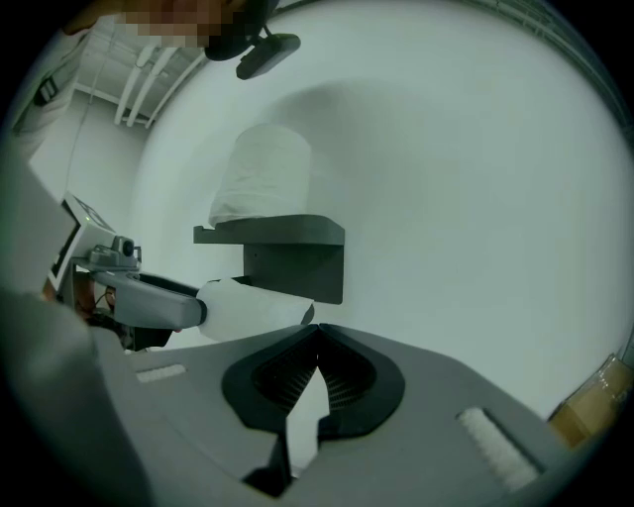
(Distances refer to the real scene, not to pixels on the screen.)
Tell me the distance between pixel 402,271 and pixel 369,307. Tell me briefly.
Pixel 402,271 and pixel 369,307 are 6.0 cm apart.
How far apart are pixel 372,252 and pixel 211,135 in real space, point to point? Use a full sentence.
The vector from pixel 372,252 to pixel 211,135 has a length of 49.4 cm.
For the log: distance between pixel 269,239 and pixel 188,247? Use a full sentence.
Measured point to point, pixel 269,239 and pixel 188,247 are 34.2 cm apart.
